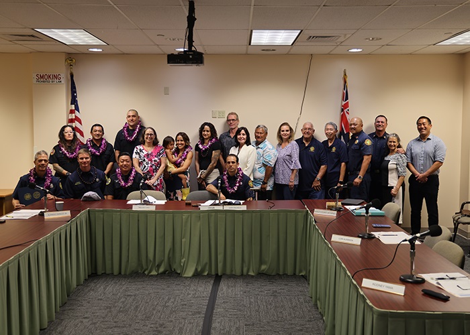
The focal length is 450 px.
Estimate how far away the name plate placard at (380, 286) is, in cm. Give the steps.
Edges: (361, 282), (404, 290)
Actual size across the line of sight ≈ 23.3 cm
Apparent size = √((404 - 361)² + (290 - 282)²) = 44 px
Distance from the camera = focal length × actual size / apparent size = 450 × 23.3 / 44 = 238.3 cm
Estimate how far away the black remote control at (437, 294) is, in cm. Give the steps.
Edges: (421, 291), (449, 298)
Actual size across the line of sight ≈ 15.0 cm
Apparent size = √((449 - 421)² + (298 - 291)²) = 29 px
Distance from the camera = focal length × actual size / apparent size = 450 × 15.0 / 29 = 232.8 cm
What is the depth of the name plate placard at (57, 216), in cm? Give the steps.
Edges: (43, 216), (70, 215)
Actual size across the line of sight ≈ 25.3 cm
Apparent size = √((70 - 43)² + (216 - 215)²) = 27 px
Distance from the camera = focal length × actual size / apparent size = 450 × 25.3 / 27 = 421.7 cm
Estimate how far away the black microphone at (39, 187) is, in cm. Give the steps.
Edges: (29, 184), (50, 192)
Actual size across the line of sight ≈ 21.0 cm
Apparent size = √((50 - 29)² + (192 - 184)²) = 22 px
Distance from the camera = focal length × actual size / apparent size = 450 × 21.0 / 22 = 429.5 cm
